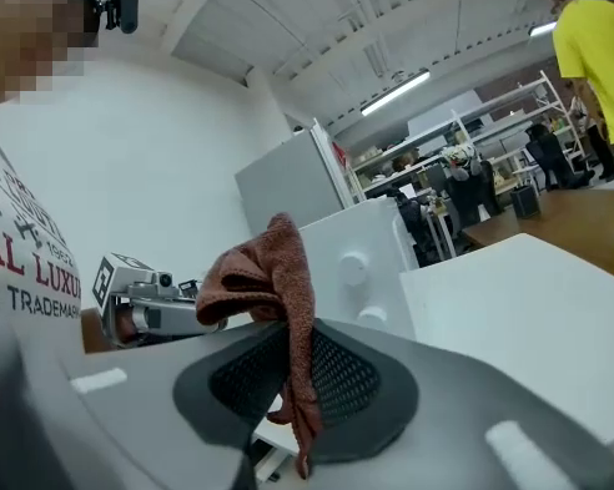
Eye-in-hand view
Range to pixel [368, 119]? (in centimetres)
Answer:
312.8 cm
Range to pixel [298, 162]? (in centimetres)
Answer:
84.9 cm
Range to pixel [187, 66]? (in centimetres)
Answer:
99.7 cm
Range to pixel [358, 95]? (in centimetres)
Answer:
256.0 cm
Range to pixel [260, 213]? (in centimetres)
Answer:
97.5 cm
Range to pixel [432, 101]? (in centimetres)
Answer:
251.1 cm
